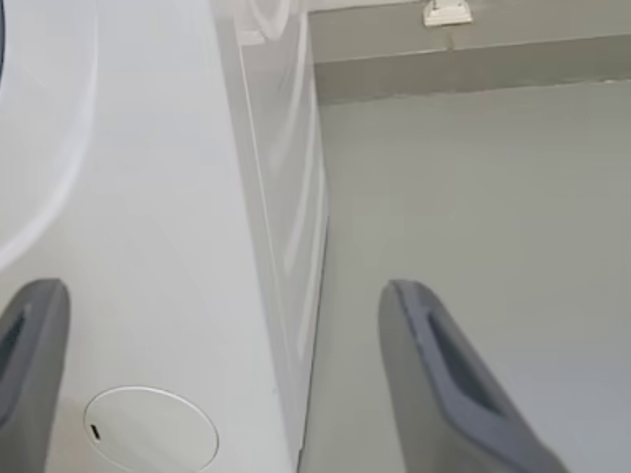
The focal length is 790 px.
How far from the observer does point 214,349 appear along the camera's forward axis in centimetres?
54.7

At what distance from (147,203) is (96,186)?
0.111ft

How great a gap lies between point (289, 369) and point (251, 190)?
0.175 metres

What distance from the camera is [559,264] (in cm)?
87.7

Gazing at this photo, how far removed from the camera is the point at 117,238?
49.6cm

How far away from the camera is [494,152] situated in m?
1.089

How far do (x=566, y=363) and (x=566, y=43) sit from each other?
2.020ft

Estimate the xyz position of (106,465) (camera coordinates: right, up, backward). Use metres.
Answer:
(-0.170, -0.186, -0.634)

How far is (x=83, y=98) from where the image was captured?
1.489ft

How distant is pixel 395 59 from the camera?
46.51 inches

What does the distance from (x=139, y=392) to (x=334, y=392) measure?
0.222m

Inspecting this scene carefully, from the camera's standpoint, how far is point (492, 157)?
1.083m

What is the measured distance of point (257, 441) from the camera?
601mm

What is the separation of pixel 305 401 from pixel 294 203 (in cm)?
16.8

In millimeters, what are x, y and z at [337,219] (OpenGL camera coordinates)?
(26, 22, -991)

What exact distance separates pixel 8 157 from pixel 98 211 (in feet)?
0.233

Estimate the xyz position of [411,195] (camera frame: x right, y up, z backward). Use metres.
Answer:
(0.118, 0.053, -1.024)

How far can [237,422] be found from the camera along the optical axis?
59.1 centimetres

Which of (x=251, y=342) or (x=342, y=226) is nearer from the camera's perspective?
(x=251, y=342)
